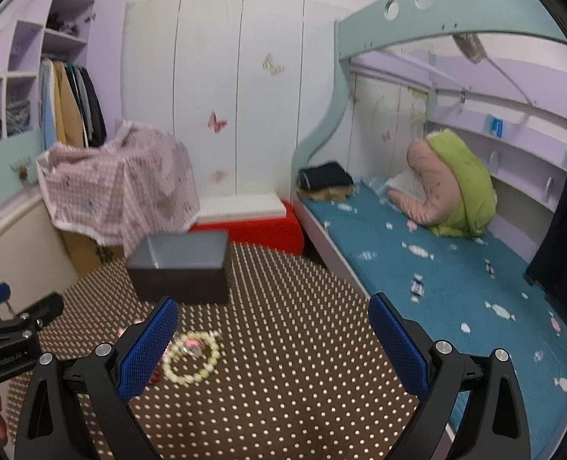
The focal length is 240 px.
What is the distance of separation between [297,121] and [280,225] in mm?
706

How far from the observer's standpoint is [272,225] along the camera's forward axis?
138.1 cm

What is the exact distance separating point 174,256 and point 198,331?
0.11m

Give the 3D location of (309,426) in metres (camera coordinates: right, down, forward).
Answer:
(0.029, 0.191, 0.173)

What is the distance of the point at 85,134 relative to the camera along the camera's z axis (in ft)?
2.88

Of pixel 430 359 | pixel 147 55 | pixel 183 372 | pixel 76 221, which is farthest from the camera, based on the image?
pixel 147 55

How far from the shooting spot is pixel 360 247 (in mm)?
1005

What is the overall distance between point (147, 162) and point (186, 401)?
0.91m

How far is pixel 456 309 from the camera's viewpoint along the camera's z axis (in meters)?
0.65

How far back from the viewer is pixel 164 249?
1.045 feet

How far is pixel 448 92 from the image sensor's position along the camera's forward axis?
1339mm

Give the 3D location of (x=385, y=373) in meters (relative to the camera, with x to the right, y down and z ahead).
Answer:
(0.122, 0.166, 0.224)

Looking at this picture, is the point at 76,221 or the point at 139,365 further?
the point at 76,221

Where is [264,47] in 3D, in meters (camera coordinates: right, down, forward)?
(-0.105, -1.151, 1.181)

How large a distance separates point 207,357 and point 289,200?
152.8 centimetres

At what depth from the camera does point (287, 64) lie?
4.155ft

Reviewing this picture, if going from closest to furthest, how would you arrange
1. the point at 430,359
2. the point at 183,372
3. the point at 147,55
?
the point at 430,359 → the point at 183,372 → the point at 147,55

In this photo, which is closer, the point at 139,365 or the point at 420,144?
the point at 139,365

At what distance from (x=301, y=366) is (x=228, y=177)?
145.3 centimetres

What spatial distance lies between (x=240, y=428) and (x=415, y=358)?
200mm

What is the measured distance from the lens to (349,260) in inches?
37.14

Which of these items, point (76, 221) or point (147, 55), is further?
point (147, 55)

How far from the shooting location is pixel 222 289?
1.009 feet
